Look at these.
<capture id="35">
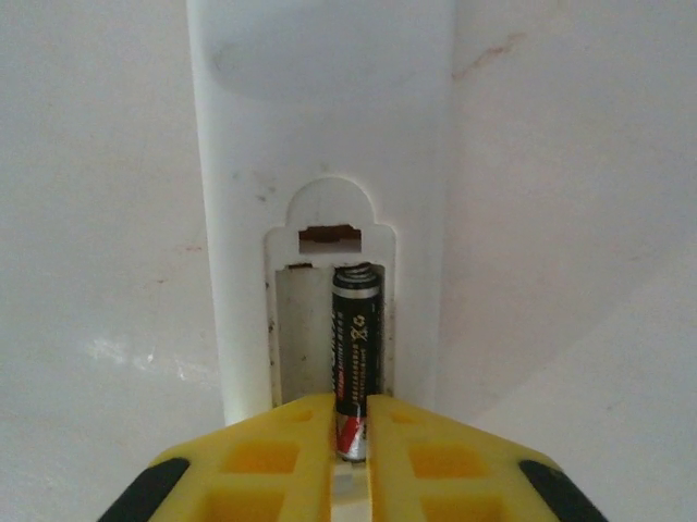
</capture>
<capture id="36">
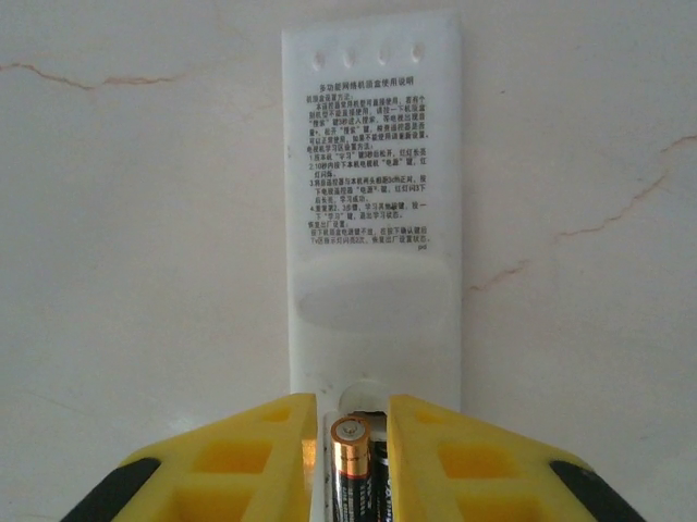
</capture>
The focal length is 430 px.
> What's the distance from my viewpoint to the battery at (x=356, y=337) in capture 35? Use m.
0.088 metres
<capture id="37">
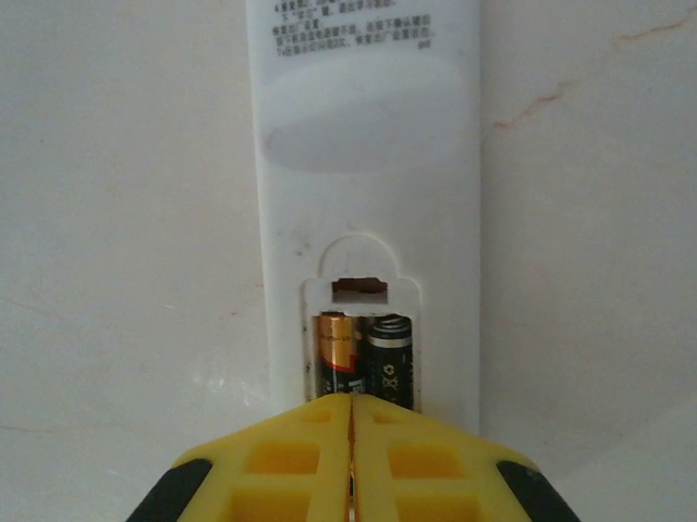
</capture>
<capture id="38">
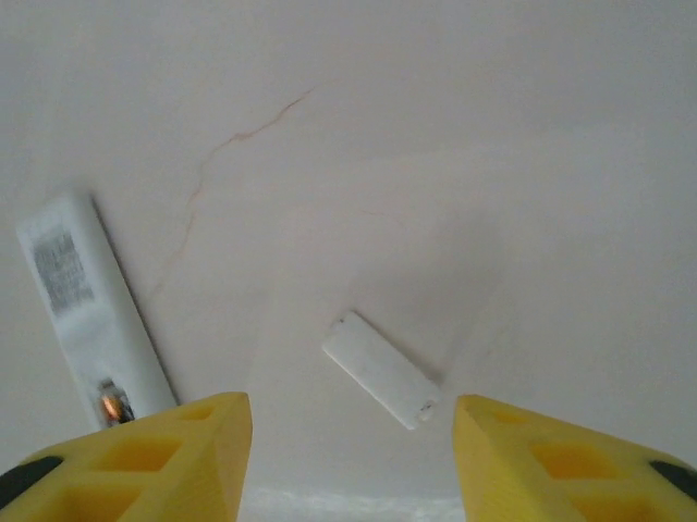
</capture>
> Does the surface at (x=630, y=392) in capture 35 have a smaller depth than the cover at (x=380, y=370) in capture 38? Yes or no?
yes
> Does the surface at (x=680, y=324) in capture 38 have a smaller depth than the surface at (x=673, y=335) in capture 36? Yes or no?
no
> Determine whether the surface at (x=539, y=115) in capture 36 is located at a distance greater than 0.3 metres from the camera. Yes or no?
no
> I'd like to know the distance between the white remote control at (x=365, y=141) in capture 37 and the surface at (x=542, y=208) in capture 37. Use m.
0.043 metres
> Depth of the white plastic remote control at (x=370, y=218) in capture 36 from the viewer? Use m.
0.112 metres
